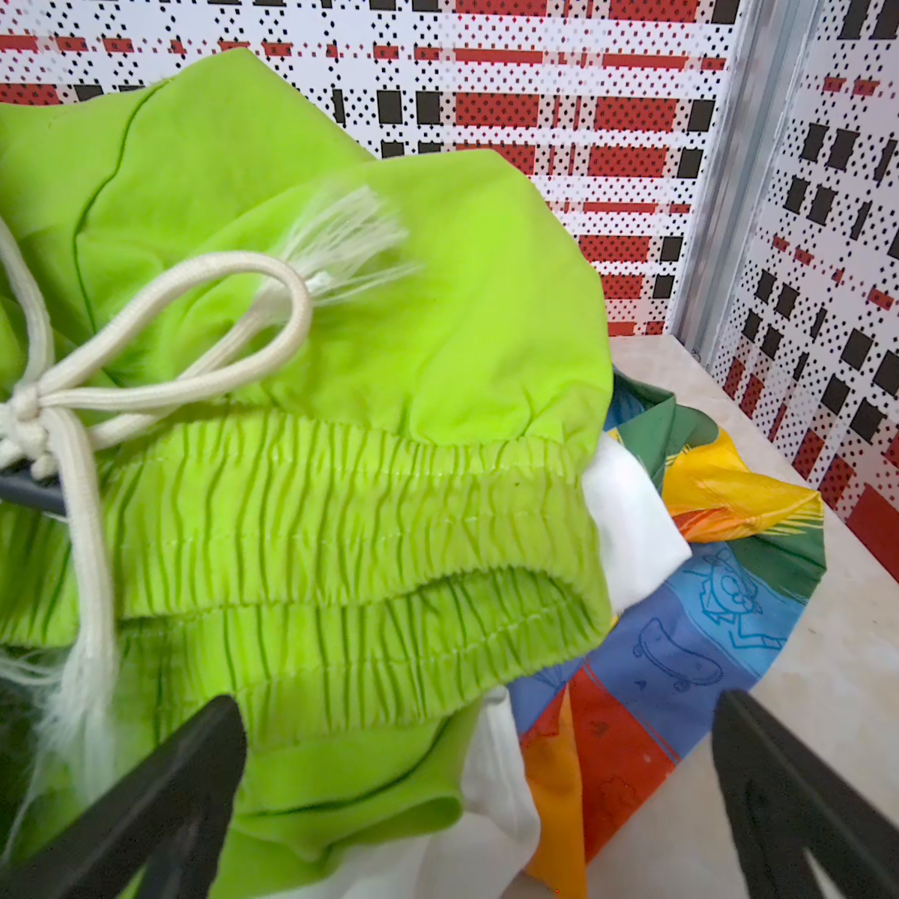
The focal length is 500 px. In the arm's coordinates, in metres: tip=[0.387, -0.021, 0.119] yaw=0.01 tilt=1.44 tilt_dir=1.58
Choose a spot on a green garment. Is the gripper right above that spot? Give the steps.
Green garment: pixel (352, 529)
Spot straight below the gripper: (473, 830)
Offset right in the picture: about -0.029 m
Offset up in the picture: about 0.035 m
Picture right, in the arm's axes = (cos(yaw), sin(yaw)) = (cos(0.01), sin(0.01)) = (1.000, 0.010)
Picture up, in the arm's axes = (-sin(yaw), cos(yaw)) = (-0.010, 1.000)
Move = offset right * picture right + offset up * picture up = -0.029 * (1.000, 0.010) + 0.035 * (-0.010, 1.000) = (-0.029, 0.035) m
Goal = tip + move = (0.387, -0.021) + (-0.029, 0.035) = (0.358, 0.014) m
Length of the move = sqrt((-0.029)^2 + 0.035^2) = 0.045 m
Lined up (within 0.02 m)? 0.045 >= 0.02, so no
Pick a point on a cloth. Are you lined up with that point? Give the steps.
Cloth: pixel (612, 713)
Spot straight below the gripper: (473, 830)
Offset right in the picture: about 0.058 m
Offset up in the picture: about 0.059 m
Picture right, in the arm's axes = (cos(yaw), sin(yaw)) = (cos(0.01), sin(0.01)) = (1.000, 0.010)
Picture up, in the arm's axes = (-sin(yaw), cos(yaw)) = (-0.010, 1.000)
Move = offset right * picture right + offset up * picture up = 0.058 * (1.000, 0.010) + 0.059 * (-0.010, 1.000) = (0.057, 0.060) m
Goal = tip + move = (0.387, -0.021) + (0.057, 0.060) = (0.444, 0.039) m
Length of the move = sqrt(0.057^2 + 0.060^2) = 0.083 m
Lined up (within 0.02 m)? 0.083 >= 0.02, so no
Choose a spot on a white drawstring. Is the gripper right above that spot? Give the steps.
White drawstring: pixel (37, 425)
Spot straight below the gripper: (473, 830)
Offset right in the picture: about -0.088 m
Offset up in the picture: about 0.035 m
Picture right, in the arm's axes = (cos(yaw), sin(yaw)) = (cos(0.01), sin(0.01)) = (1.000, 0.010)
Picture up, in the arm's axes = (-sin(yaw), cos(yaw)) = (-0.010, 1.000)
Move = offset right * picture right + offset up * picture up = -0.088 * (1.000, 0.010) + 0.035 * (-0.010, 1.000) = (-0.088, 0.034) m
Goal = tip + move = (0.387, -0.021) + (-0.088, 0.034) = (0.299, 0.013) m
Length of the move = sqrt((-0.088)^2 + 0.034^2) = 0.094 m
Lined up (within 0.02 m)? 0.094 >= 0.02, so no
